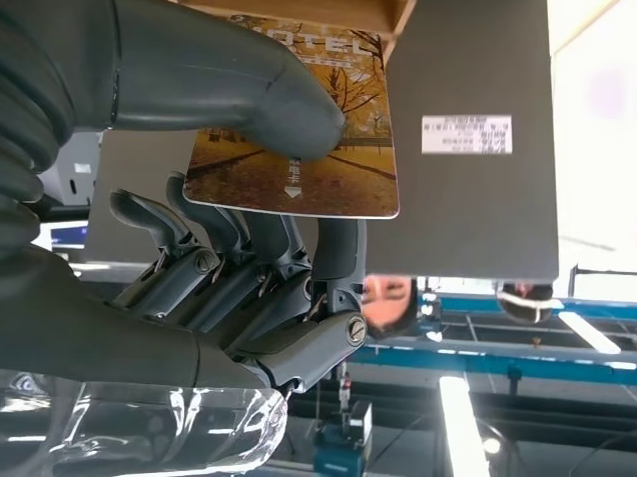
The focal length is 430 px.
the white sticker at (456, 134) depth value ... 12.6 in
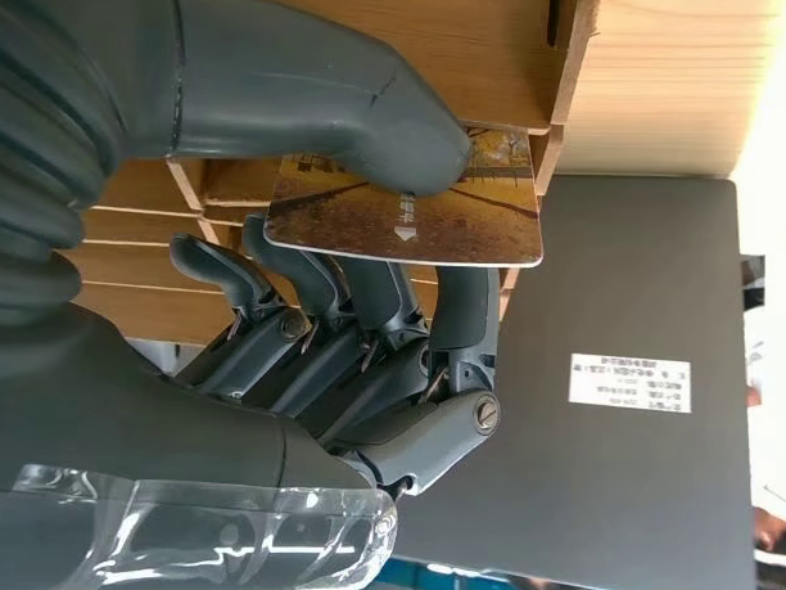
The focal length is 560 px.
the white sticker depth value ... 12.4 in
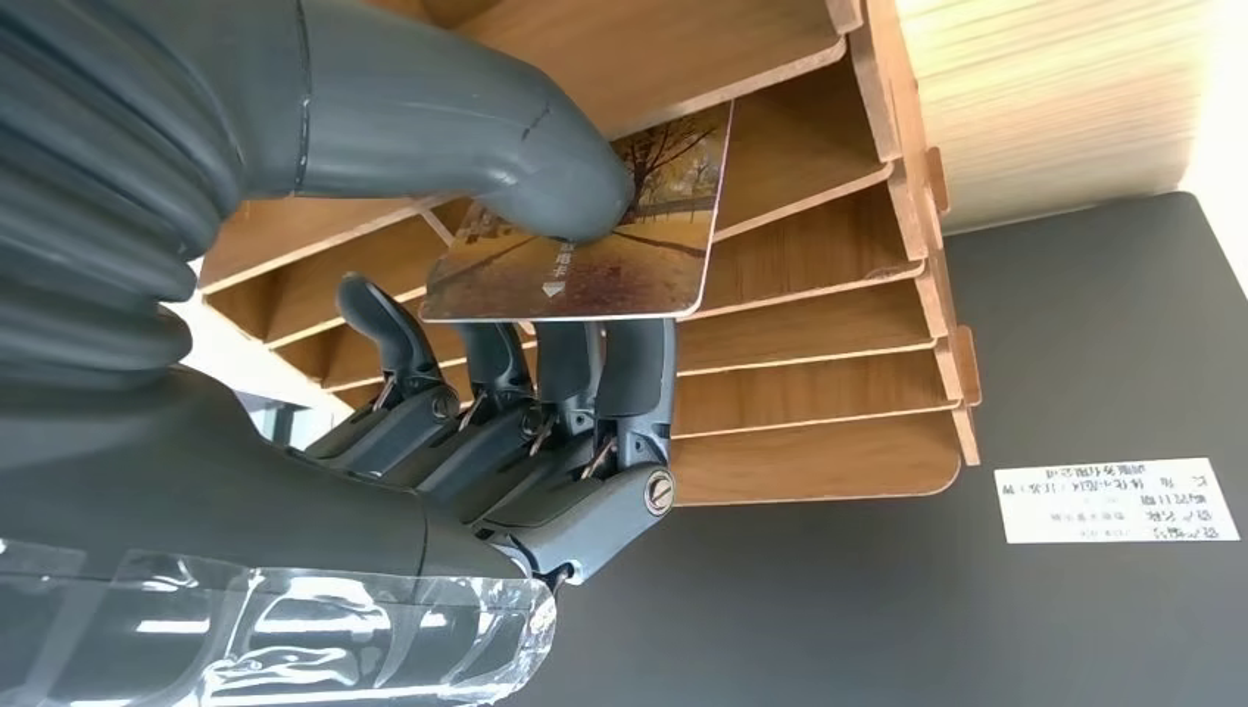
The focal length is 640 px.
the white sticker depth value ... 8.8 in
